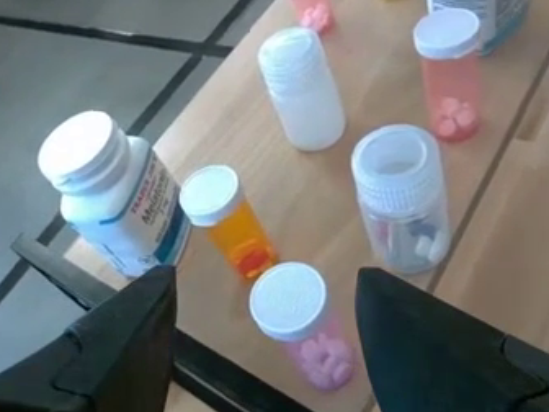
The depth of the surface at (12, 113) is 246.6 cm.
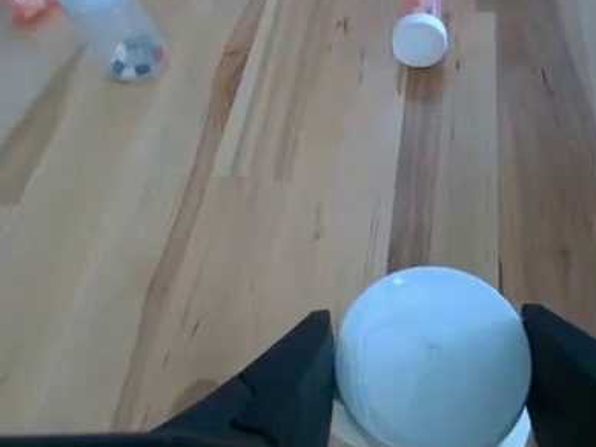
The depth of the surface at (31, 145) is 27.7 cm.
